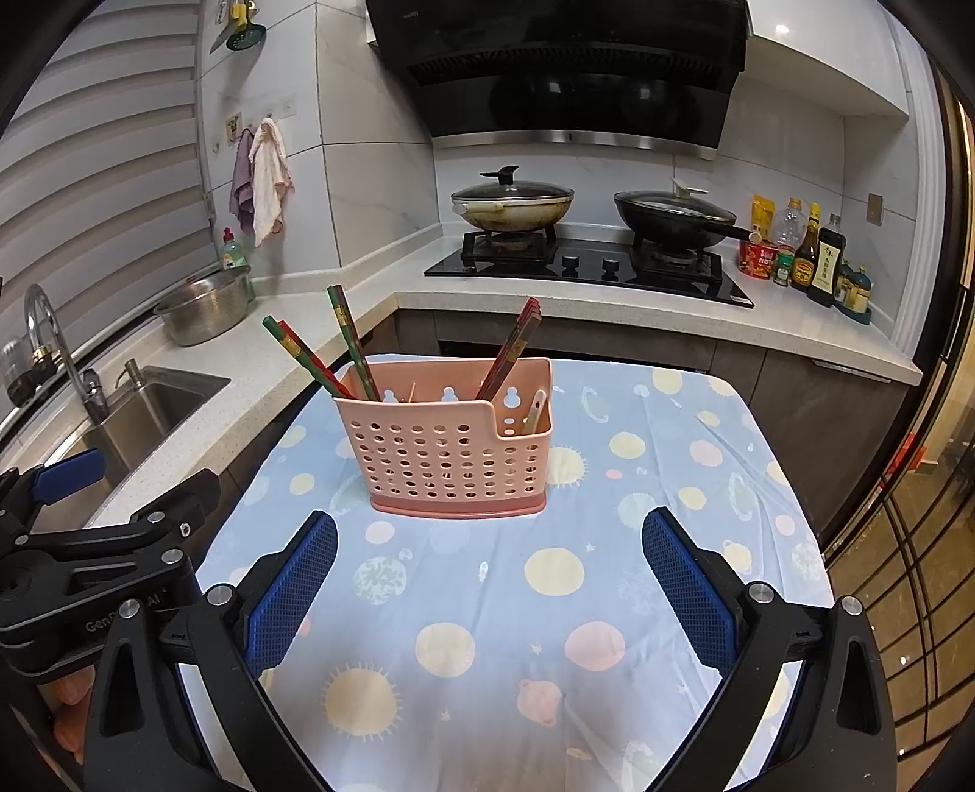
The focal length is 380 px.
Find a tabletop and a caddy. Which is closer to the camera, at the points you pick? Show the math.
Tabletop: pixel (548, 639), depth ≈ 26.3 cm
Caddy: pixel (451, 444), depth ≈ 31.3 cm
Compare the depths: 26.3 < 31.3
Closer: tabletop
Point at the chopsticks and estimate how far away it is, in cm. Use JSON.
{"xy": [353, 343], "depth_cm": 32.2}
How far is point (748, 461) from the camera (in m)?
0.40
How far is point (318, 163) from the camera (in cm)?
62.9
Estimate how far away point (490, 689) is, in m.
0.23
